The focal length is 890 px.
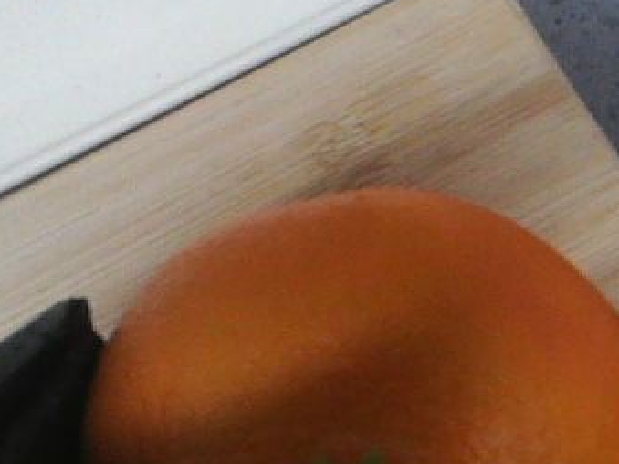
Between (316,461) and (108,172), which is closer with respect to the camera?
(316,461)

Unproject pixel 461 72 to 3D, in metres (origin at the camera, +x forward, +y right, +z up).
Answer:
(0.168, 0.029, 0.030)

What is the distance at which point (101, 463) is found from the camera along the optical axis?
0.098 meters

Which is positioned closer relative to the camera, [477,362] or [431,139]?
[477,362]

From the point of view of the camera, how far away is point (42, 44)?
191 mm

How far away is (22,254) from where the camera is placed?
16.7 cm

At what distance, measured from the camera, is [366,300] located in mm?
90

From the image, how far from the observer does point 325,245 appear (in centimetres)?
9.7

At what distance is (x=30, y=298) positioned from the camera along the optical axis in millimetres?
165

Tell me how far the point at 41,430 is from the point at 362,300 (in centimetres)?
3.5

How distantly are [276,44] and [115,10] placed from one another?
3.9 centimetres

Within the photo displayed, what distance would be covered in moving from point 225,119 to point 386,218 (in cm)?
7.8

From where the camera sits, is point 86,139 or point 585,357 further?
point 86,139

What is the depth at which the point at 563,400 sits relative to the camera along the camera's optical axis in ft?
0.284

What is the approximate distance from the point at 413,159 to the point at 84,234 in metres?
0.061

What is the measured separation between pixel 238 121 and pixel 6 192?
1.74 inches

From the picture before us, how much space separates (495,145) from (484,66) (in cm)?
1.6

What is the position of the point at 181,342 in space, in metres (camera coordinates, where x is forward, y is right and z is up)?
(0.095, -0.013, -0.011)

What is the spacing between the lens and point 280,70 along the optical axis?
172 mm

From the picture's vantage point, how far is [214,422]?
89 millimetres

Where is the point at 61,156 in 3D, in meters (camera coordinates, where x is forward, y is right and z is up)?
(0.171, -0.046, 0.014)
